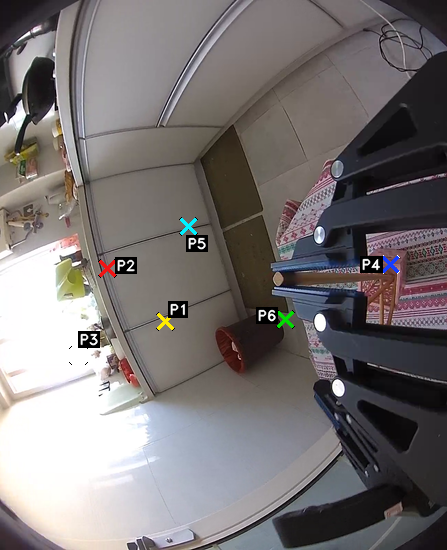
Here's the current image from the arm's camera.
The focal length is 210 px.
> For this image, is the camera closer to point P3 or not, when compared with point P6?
nope
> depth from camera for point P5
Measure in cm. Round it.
114
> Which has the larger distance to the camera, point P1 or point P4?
point P1
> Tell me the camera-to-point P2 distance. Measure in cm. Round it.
92
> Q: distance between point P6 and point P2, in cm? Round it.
93
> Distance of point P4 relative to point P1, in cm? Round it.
102
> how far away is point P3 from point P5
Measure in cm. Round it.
134
